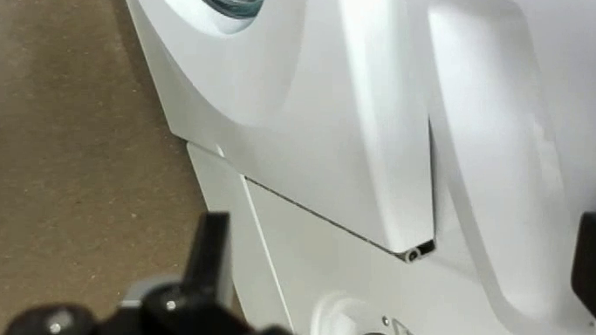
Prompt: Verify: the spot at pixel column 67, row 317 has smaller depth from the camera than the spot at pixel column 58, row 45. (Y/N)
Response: Y

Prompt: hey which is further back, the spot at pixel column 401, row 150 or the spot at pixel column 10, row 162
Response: spot at pixel column 10, row 162

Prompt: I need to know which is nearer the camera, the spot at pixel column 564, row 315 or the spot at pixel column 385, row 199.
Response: spot at pixel column 564, row 315

